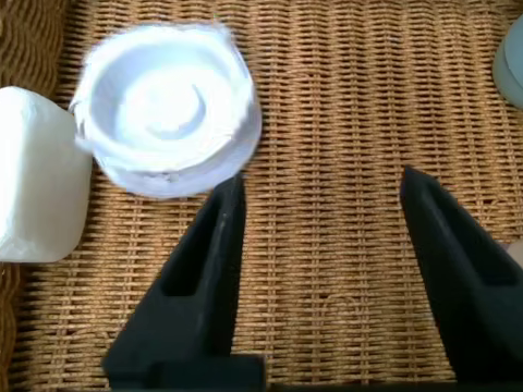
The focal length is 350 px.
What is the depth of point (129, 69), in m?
0.203
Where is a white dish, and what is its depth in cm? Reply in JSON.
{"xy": [165, 103], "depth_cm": 20.0}
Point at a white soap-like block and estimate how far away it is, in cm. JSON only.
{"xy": [23, 173], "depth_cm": 16.1}
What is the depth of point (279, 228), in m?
0.220
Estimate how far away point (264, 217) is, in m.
0.222
